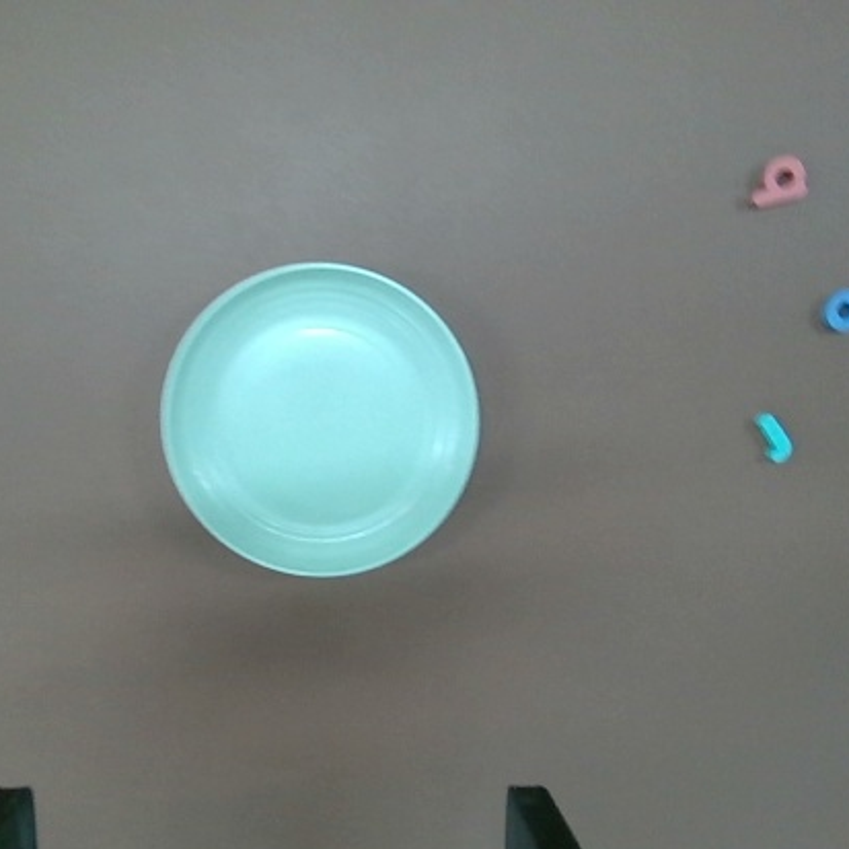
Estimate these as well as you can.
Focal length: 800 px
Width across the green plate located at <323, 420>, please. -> 0.197 m
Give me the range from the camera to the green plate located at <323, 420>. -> 0.518 m
